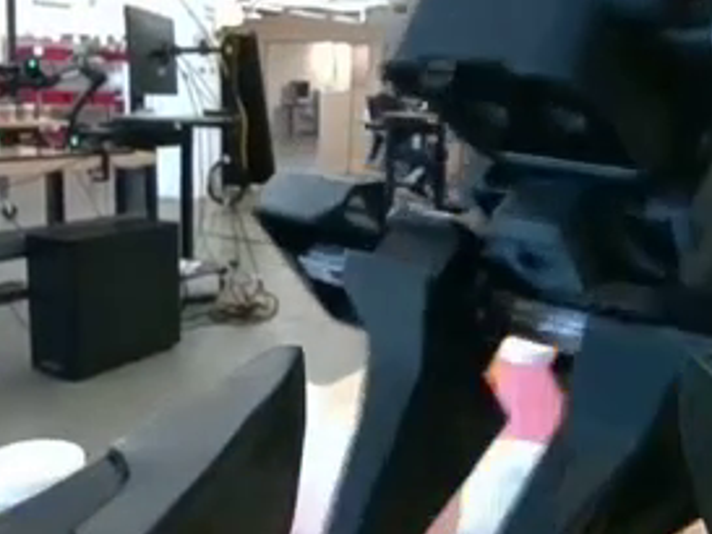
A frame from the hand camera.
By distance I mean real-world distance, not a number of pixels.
Question: Estimate the distance that separates the point at [84, 141] and the point at [478, 45]. A rough figure will do.
Answer: 418cm

Question: What distance is the point at [473, 399] from the camera at? A rough figure will do.
Answer: 22cm

Question: How far are the point at [129, 504] and the point at [400, 251] from each other? A rough figure will do.
Answer: 14cm

Question: Which has more distance from the camera: the point at [314, 84] or the point at [379, 431]?
Answer: The point at [314, 84]

Question: Is the point at [400, 251] in front of the point at [129, 504], as seen from the camera?
Answer: No

Question: Depth to the point at [478, 45], please. A rough figure will do.
Answer: 16cm

Question: Tell me the distance from the camera to the point at [84, 141]. A rough figure will do.
Answer: 409cm

